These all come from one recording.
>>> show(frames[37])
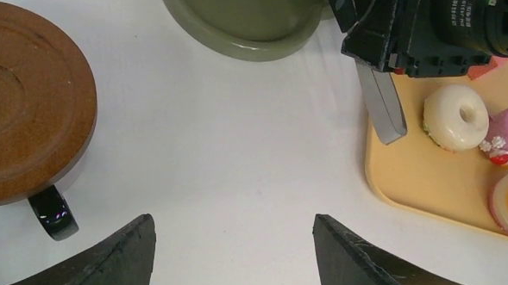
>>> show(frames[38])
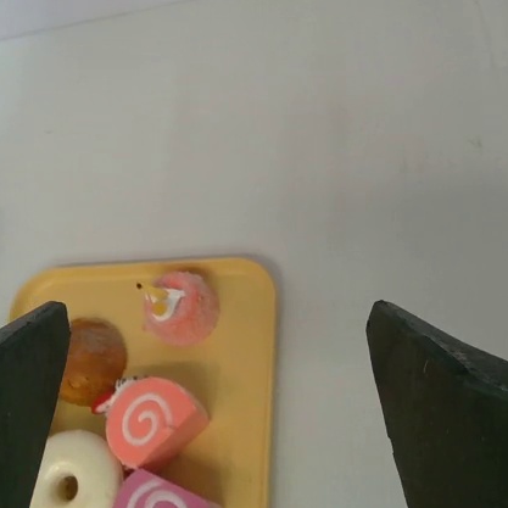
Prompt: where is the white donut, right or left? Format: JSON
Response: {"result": "left"}

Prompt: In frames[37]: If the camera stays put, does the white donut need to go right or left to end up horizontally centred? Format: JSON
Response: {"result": "left"}

